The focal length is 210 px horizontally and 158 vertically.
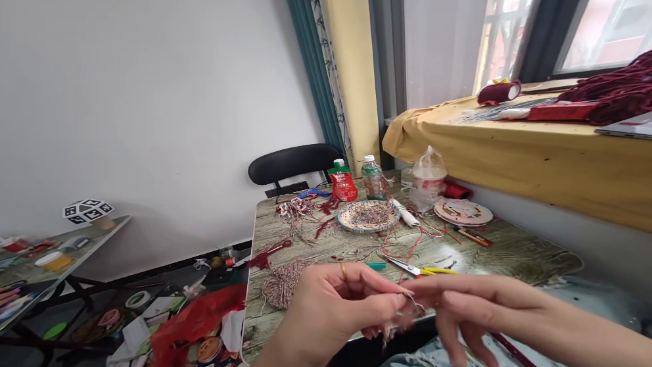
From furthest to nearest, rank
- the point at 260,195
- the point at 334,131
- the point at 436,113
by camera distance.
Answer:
the point at 260,195
the point at 334,131
the point at 436,113

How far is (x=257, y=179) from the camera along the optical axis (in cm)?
99.2

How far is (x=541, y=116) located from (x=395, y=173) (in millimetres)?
567

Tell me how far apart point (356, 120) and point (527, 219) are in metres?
0.67

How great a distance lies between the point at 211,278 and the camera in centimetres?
117.9

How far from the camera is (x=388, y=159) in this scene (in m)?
1.05

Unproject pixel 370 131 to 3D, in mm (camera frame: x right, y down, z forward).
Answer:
(178, -279, 846)

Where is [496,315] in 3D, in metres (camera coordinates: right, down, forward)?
(0.105, 0.109, 0.132)

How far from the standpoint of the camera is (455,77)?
0.76m

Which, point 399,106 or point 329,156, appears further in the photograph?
point 329,156

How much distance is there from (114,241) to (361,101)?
160.6cm

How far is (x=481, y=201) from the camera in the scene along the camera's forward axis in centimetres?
69.0

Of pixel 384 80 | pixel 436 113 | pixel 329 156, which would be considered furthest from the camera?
pixel 329 156

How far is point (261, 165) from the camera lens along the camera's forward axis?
97.3cm

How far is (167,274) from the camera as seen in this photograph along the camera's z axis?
1347mm

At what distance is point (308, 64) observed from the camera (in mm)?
848

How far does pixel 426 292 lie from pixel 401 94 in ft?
2.67

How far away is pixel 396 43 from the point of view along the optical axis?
2.172 ft

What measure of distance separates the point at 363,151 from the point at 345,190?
271 millimetres

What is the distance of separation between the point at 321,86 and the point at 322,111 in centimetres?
13.4

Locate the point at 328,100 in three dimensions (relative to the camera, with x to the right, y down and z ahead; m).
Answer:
(0.008, -0.473, 0.888)

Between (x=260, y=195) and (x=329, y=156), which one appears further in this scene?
(x=260, y=195)

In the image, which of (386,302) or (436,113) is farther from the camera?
(436,113)
